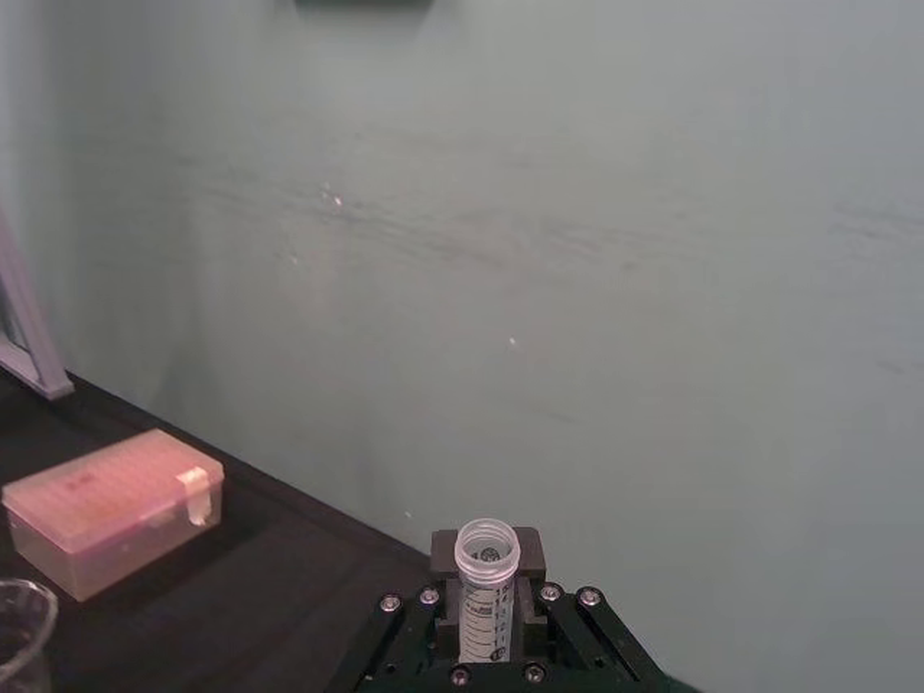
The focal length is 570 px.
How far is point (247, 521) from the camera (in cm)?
46.2
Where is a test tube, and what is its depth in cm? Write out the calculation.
Location: (485, 545)
Edges: (461, 590), (513, 590)
Size in pixels = 513 − 461 = 52 px
Physical size ≈ 1.3 cm
Depth = focal length × physical size ÷ size in pixels = 570 × 1.3 ÷ 52 = 14.2 cm
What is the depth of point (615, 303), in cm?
67.2
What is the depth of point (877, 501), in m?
0.593
